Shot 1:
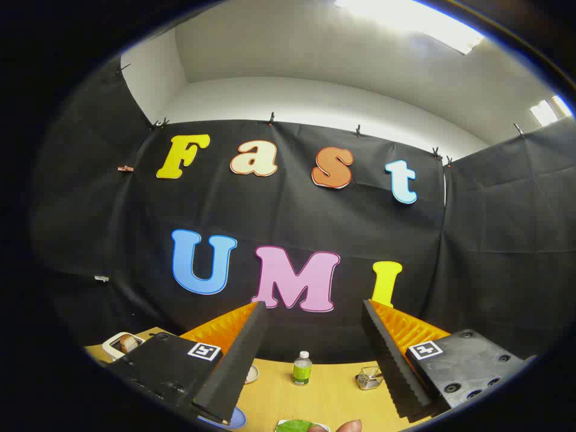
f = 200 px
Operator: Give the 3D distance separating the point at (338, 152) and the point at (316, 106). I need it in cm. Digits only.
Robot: 66.2
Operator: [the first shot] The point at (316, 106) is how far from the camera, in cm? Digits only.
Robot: 128.6
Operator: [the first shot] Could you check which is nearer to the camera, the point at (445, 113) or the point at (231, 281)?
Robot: point at (231, 281)
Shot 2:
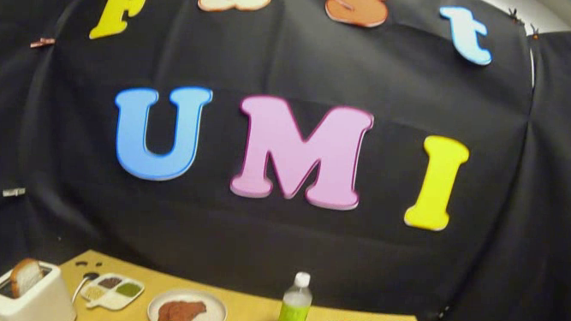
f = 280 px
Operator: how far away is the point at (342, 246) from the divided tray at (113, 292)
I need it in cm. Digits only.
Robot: 68.7
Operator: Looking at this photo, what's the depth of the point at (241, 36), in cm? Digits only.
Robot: 78.1
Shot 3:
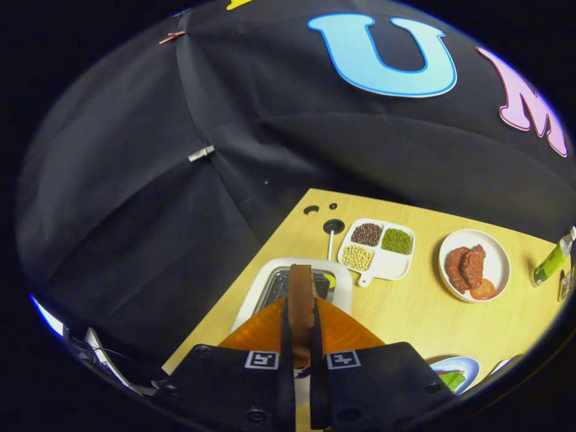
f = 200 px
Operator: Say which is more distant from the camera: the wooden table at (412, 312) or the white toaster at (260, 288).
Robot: wooden table
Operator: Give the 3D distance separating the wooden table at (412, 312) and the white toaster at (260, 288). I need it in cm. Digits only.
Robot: 28.6
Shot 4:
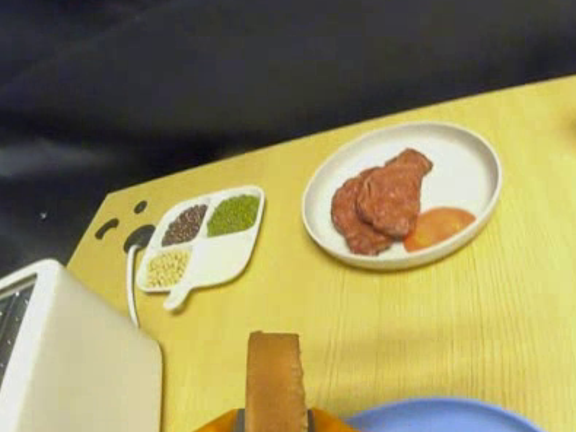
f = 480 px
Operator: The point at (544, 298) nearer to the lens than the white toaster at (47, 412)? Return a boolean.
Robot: False
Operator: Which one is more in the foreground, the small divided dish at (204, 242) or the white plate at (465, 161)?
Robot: white plate
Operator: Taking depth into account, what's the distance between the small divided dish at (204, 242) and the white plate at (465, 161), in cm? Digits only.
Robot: 30.7
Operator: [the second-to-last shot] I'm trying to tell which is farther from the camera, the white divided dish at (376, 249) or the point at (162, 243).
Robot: point at (162, 243)
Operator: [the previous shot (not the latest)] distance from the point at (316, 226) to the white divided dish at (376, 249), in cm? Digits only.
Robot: 18.3
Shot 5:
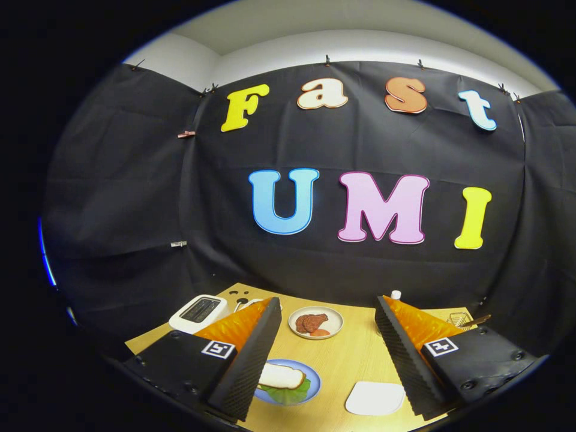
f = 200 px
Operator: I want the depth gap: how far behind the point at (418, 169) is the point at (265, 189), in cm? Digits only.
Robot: 26.7
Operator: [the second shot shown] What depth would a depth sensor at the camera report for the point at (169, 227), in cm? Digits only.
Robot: 81.0
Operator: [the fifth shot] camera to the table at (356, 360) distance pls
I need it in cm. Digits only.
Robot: 40.0
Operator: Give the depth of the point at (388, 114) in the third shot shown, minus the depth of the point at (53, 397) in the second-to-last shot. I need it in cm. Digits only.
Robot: 9.6
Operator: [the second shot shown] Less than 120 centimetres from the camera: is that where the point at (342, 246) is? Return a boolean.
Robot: True
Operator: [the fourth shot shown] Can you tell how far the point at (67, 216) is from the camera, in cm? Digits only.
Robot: 91.0
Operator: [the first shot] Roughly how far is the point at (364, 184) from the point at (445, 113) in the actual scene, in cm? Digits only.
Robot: 163.7
